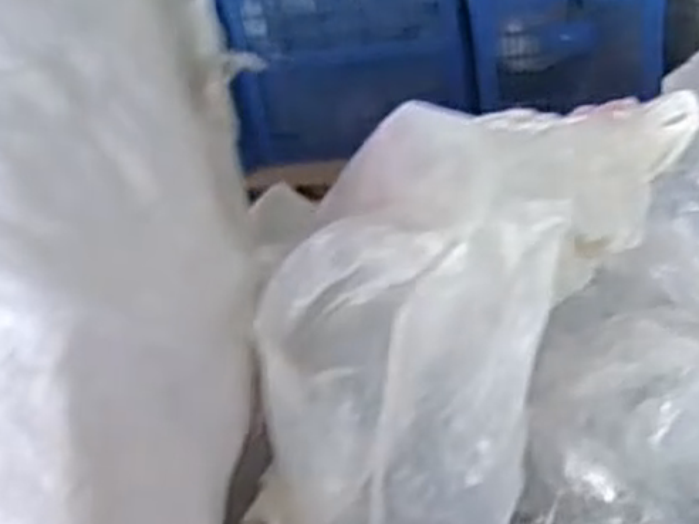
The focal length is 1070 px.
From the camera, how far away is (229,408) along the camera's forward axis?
66.3 cm

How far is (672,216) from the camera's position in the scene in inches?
30.67

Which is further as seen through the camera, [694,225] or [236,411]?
[694,225]

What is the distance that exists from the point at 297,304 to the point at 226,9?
1.929m

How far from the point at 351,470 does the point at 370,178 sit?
204 millimetres

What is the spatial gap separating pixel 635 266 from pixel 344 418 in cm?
30.7

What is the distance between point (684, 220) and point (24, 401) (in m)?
0.487

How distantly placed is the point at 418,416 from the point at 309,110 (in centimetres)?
204.7

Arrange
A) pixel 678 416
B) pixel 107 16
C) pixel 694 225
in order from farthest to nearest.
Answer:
pixel 694 225
pixel 678 416
pixel 107 16

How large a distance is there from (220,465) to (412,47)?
197.9 cm

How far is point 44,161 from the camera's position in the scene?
558mm

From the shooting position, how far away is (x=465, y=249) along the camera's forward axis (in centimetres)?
58.3

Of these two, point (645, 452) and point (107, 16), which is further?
point (645, 452)

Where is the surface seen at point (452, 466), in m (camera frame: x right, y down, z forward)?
(0.063, 0.125, 0.643)

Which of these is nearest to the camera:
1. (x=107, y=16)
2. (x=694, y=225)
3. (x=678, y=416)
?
(x=107, y=16)

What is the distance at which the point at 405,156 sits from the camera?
701mm

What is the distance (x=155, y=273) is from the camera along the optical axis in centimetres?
58.2

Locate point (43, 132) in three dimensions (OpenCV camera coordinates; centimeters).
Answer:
(-15.4, -6.5, 56.5)

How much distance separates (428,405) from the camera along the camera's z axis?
656 mm

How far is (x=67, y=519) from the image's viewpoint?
516 millimetres

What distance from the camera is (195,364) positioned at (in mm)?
613

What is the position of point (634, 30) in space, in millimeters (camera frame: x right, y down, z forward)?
(655, -532, 2417)

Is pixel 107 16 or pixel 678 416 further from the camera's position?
pixel 678 416
